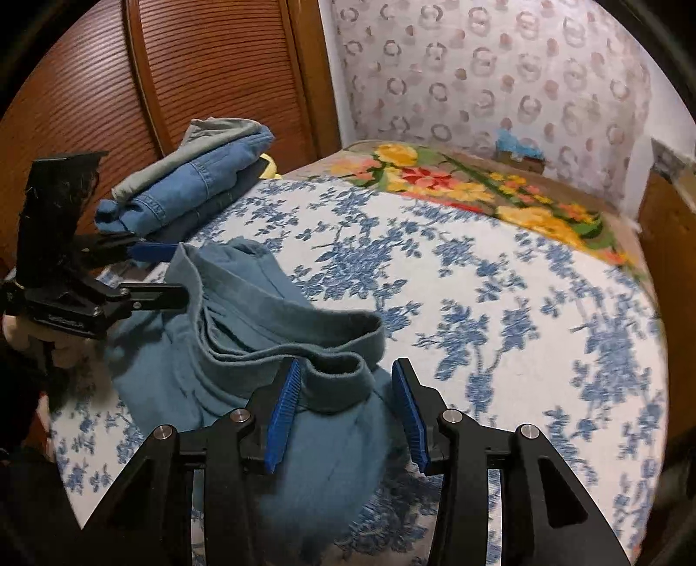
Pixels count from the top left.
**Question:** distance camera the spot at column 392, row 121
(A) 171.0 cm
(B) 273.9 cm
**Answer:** A

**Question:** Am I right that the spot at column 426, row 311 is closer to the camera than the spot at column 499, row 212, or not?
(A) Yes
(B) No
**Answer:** A

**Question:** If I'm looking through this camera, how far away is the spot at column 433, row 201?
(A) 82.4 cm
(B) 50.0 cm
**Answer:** A

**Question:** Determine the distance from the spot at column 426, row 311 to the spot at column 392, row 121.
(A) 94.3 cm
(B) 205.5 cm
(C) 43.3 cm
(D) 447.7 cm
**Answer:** B

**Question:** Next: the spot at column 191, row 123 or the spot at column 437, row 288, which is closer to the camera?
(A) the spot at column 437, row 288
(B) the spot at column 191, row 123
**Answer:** A

